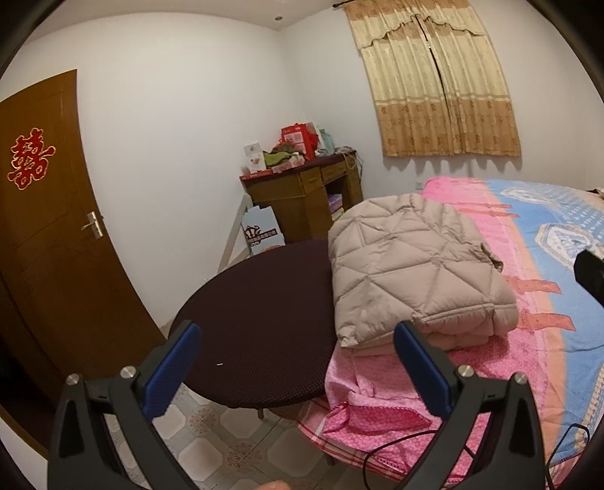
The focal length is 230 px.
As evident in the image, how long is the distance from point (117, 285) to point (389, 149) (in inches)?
102.80

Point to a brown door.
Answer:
(49, 225)

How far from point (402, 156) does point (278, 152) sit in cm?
130.3

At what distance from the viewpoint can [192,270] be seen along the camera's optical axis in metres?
1.624

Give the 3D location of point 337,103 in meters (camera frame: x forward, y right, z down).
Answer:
(2.155, 0.485, -1.763)

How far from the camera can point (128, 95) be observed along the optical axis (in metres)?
0.992

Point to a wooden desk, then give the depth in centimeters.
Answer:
(310, 192), 172.1 centimeters

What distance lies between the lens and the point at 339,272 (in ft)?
1.188

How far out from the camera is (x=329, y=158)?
1906 millimetres

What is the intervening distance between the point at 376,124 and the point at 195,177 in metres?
1.882

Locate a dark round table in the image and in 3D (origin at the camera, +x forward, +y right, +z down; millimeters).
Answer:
(256,320), at (448, -76, 125)

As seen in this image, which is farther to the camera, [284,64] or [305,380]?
[284,64]

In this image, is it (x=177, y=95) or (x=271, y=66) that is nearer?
(x=177, y=95)

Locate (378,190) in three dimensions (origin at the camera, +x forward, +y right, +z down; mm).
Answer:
(2432, 953, -785)

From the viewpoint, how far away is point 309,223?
1.768 metres

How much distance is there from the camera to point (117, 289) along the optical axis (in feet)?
3.478

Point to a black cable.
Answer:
(402, 439)

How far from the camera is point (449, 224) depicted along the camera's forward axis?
0.340 m

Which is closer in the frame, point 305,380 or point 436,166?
point 305,380

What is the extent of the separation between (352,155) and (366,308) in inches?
92.01

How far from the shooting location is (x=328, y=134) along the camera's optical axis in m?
2.404
